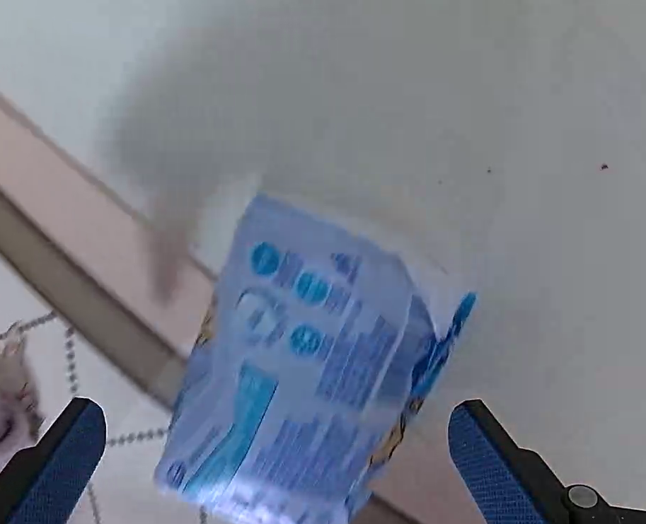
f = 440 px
Q: Depth of the surface at (x=214, y=59) from the viewer? Answer in a sentence.
A: The z-distance from the camera to the surface at (x=214, y=59) is 124 mm.
Q: The surface at (x=535, y=418) — depth? Answer in a sentence.
A: The distance between the lens and the surface at (x=535, y=418) is 137 mm.
Q: What's the distance to the surface at (x=465, y=113) from the camera position? Answer in a sentence.
A: In this image, the depth of the surface at (x=465, y=113) is roughly 122 mm.
Q: What's the z-distance of the surface at (x=524, y=269) from the camera? Answer in a sentence.
A: Along the camera's viewing axis, the surface at (x=524, y=269) is 129 mm out.
Q: For this image, determine the depth of the surface at (x=78, y=428). Answer in a sentence.
A: Measured from the camera, the surface at (x=78, y=428) is 86 mm away.
Q: camera to the surface at (x=541, y=415) distance pls
Answer in a sentence.
A: Looking through the camera, the surface at (x=541, y=415) is about 137 mm away.
Q: Depth to the surface at (x=577, y=77), please. Answer in a sentence.
A: In this image, the depth of the surface at (x=577, y=77) is roughly 116 mm.
